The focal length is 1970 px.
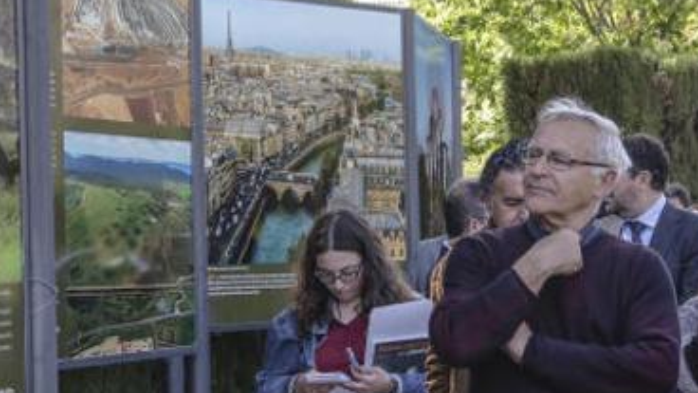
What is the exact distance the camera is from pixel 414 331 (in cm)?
651

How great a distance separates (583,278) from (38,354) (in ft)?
4.81

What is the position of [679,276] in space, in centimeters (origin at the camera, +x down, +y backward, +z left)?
(30, -736, -123)

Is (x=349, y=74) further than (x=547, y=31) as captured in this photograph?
No

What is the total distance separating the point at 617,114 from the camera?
1967cm

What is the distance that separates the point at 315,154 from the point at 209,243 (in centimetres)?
102

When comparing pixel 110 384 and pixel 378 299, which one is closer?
pixel 378 299

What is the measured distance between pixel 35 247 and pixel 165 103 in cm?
257

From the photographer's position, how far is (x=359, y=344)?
6843 mm

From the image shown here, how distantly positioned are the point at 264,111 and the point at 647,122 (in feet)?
34.1

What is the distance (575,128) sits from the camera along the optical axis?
4.92 m

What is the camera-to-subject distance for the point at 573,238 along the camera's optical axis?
4.80 metres

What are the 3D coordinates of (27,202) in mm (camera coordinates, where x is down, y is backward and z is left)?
(15, -5250, 860)

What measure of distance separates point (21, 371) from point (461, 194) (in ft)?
13.7

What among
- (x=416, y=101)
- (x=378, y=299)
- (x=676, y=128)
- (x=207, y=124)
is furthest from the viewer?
(x=676, y=128)

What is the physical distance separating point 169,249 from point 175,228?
9 cm

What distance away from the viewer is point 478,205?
903cm

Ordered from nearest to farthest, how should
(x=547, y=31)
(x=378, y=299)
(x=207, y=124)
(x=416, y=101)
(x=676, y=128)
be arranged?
(x=378, y=299), (x=207, y=124), (x=416, y=101), (x=676, y=128), (x=547, y=31)

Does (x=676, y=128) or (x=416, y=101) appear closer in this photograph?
(x=416, y=101)

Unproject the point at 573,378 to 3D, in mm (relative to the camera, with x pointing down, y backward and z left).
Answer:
(441, -4778, -545)

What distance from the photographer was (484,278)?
16.4 feet

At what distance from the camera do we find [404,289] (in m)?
6.89

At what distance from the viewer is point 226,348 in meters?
11.1
